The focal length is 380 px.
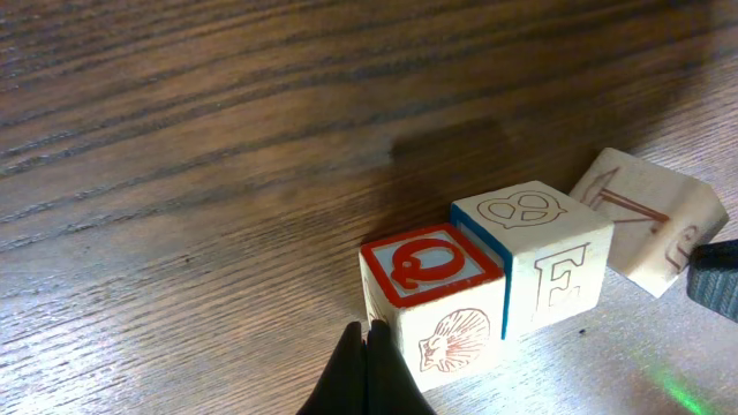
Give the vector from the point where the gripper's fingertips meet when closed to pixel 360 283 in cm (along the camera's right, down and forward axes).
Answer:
(-0.2, -1.1, 2.0)

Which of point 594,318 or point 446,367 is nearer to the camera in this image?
point 446,367

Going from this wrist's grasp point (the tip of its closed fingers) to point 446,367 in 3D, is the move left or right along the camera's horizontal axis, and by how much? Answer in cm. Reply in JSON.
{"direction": "right", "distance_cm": 2.1}

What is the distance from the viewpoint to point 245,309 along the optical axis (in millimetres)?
107

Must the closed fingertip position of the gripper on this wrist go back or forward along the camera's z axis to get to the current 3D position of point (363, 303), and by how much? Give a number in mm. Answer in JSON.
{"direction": "forward", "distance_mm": 24}

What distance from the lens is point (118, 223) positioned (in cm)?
8.7

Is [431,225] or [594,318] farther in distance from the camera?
[594,318]

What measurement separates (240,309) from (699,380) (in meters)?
0.27

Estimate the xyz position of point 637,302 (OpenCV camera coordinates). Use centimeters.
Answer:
(12.0, 4.3, 16.7)

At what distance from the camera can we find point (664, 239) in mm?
102

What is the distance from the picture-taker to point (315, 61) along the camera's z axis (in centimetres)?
8.5

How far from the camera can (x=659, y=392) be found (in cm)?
21.2

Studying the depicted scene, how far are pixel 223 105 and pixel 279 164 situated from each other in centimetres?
1.9

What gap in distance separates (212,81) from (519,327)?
3.81 inches

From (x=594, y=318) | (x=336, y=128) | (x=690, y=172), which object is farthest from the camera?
(x=594, y=318)

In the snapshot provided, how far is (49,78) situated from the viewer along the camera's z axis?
0.07 meters

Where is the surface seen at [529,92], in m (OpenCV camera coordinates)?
(0.045, -0.033, 0.106)

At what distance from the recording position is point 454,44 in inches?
3.69

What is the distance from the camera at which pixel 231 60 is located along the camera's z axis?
80mm

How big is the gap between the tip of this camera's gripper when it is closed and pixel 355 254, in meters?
0.03

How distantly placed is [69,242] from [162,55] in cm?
4.8

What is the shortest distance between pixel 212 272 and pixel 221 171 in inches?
1.12

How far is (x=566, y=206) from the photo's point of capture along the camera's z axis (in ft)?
0.34

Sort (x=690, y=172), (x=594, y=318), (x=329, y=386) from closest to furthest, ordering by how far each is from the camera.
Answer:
1. (x=329, y=386)
2. (x=690, y=172)
3. (x=594, y=318)

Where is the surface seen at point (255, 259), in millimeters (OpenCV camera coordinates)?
(-31, 14, 101)

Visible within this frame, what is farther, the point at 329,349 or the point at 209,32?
the point at 329,349
